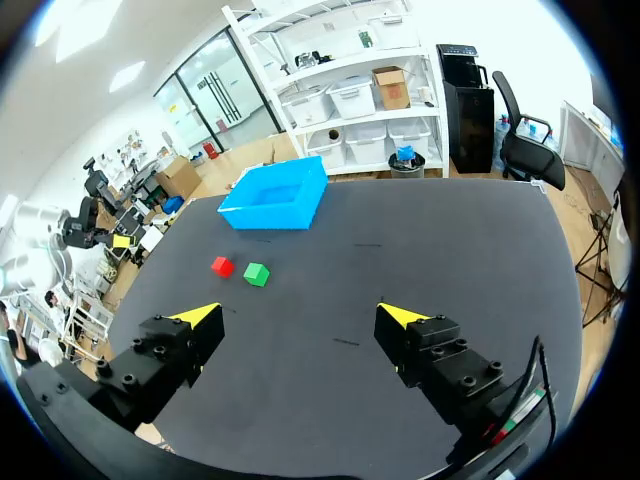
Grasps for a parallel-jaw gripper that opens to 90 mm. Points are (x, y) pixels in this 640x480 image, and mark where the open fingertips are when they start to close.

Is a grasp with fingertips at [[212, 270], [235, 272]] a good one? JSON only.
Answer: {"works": true}

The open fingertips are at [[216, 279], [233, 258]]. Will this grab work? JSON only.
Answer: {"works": true}

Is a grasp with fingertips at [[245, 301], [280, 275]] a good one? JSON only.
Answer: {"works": false, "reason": "slips"}

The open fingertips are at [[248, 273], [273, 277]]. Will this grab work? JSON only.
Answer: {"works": true}

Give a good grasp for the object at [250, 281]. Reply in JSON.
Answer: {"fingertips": [[241, 289], [277, 264]]}

